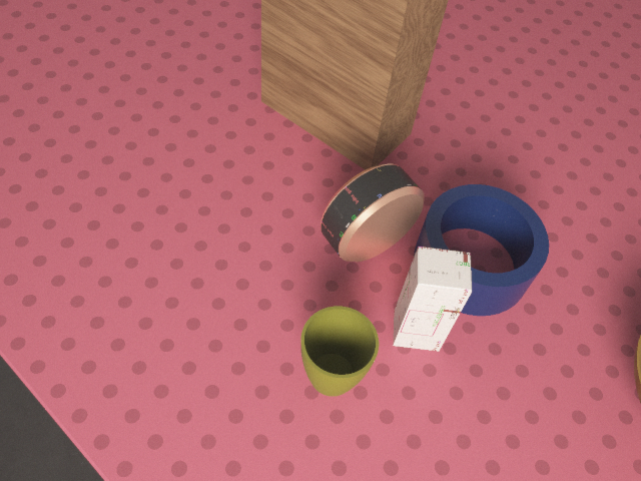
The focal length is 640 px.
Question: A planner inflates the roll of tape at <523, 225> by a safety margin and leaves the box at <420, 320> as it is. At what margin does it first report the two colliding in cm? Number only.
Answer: 1.3

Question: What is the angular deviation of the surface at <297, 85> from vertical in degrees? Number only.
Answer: 0

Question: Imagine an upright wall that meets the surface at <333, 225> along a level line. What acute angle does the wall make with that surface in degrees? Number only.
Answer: 15

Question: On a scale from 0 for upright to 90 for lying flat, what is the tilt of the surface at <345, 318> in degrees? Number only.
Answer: 4

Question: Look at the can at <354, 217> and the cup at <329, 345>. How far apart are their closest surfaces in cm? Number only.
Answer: 6.1

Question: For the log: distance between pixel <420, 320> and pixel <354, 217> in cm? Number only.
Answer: 9.1

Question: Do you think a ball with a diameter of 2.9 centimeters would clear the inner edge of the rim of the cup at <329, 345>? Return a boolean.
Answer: True

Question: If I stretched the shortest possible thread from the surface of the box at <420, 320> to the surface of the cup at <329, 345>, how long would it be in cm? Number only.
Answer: 2.8

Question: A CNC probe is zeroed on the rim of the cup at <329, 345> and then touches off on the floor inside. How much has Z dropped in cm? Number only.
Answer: 5.6

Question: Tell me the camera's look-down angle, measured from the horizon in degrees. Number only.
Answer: 55

